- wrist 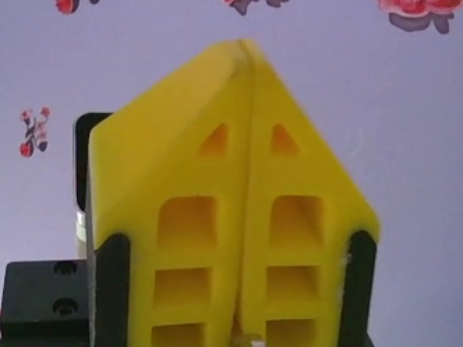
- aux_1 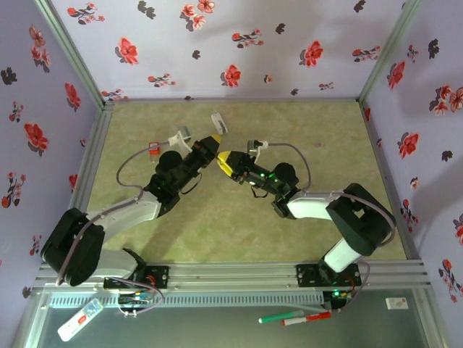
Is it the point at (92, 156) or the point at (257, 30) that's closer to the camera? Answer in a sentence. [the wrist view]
Between the point at (92, 156) and the point at (257, 30), the one that comes first in depth is the point at (92, 156).
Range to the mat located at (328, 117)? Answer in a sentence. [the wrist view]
Relative to the camera, the mat located at (328, 117) sits at a depth of 687 millimetres.
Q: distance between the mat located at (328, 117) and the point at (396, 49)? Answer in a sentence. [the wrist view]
The vector from the mat located at (328, 117) to the point at (396, 49) has a length of 114 millimetres.
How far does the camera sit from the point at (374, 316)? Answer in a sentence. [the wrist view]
The distance between the lens and the point at (374, 316) is 656 millimetres.
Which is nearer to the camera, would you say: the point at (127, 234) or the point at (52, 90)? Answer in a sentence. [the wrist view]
Of the point at (52, 90) and the point at (127, 234), the one nearer the lens is the point at (127, 234).
